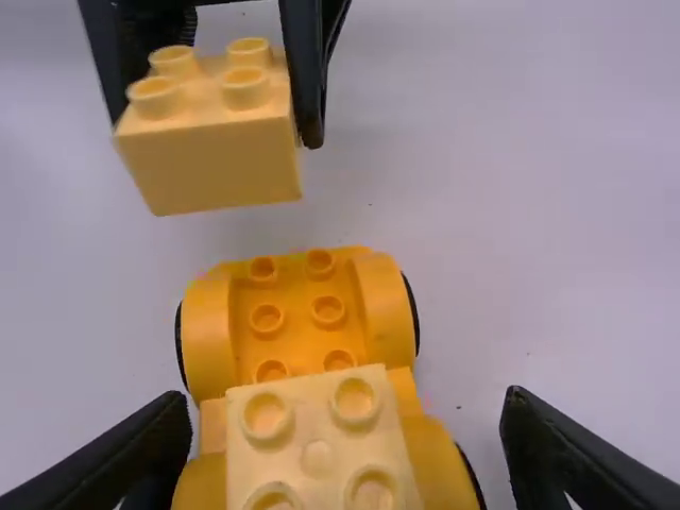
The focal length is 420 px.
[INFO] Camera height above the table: 4.7 inches
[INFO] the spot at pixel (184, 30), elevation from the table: 2.5 inches
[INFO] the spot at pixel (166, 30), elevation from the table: 2.7 inches
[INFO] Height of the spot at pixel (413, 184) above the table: 0.0 inches
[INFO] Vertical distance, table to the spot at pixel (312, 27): 3.3 inches
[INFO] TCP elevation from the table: 0.9 inches
